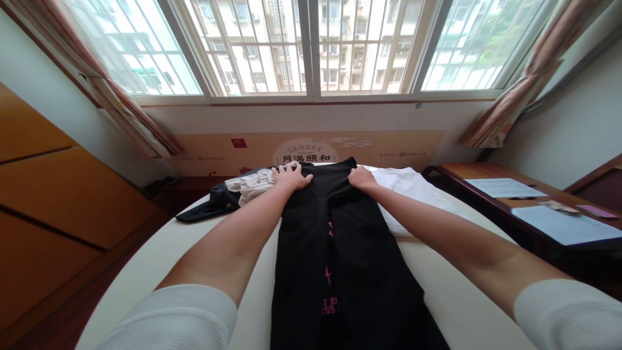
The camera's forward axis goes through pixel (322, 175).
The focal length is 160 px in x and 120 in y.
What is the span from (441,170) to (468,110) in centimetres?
62.0

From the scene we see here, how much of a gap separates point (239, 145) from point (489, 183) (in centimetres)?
183.6

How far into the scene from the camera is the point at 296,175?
45.8 centimetres

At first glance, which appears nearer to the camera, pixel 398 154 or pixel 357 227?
pixel 357 227

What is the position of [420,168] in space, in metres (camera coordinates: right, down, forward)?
(0.966, -0.097, 1.531)

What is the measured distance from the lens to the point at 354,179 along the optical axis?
43.7cm

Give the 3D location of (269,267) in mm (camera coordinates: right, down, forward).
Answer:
(-90, 208, 264)

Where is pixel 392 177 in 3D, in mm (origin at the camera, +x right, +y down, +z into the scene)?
(251, 8, 552)

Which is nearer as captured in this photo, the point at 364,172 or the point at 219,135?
the point at 364,172

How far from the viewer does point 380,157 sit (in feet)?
4.698

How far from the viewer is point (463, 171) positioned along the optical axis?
1.145m

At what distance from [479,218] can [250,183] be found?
1.938ft

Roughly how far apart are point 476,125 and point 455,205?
4.344 feet

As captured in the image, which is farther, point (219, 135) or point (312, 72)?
point (219, 135)

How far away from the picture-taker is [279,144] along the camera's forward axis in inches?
52.00

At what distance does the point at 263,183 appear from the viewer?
0.448m

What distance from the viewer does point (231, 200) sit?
0.439 m

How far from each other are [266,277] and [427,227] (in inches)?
11.05

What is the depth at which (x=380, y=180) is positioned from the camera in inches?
21.49

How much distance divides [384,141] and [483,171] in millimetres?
762

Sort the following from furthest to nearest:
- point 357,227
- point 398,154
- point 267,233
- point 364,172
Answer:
point 398,154
point 364,172
point 357,227
point 267,233

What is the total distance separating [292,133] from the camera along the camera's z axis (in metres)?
1.247

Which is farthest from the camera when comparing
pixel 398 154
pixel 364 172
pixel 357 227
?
pixel 398 154
